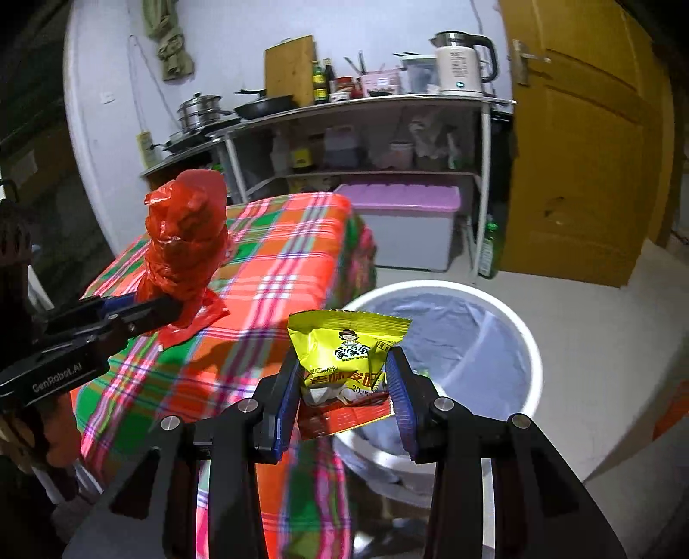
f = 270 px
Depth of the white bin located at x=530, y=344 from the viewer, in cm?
approximately 22.9 centimetres
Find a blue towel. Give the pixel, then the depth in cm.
blue towel not found
